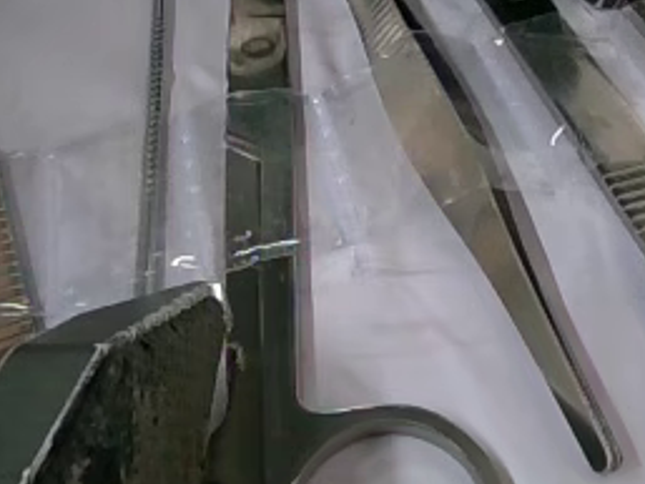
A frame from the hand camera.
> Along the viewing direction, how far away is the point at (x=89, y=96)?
About 14.1 cm.
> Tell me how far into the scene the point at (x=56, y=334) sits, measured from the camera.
About 8.9 cm.
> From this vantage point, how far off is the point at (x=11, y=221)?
About 12.7 cm.
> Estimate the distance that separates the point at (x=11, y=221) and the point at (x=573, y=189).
About 6.9 cm.
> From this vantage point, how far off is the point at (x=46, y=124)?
About 13.9 cm.
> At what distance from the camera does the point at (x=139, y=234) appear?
About 12.3 cm.
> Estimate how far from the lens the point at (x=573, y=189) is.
About 11.8 cm.
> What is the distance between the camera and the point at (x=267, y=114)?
About 13.5 cm.
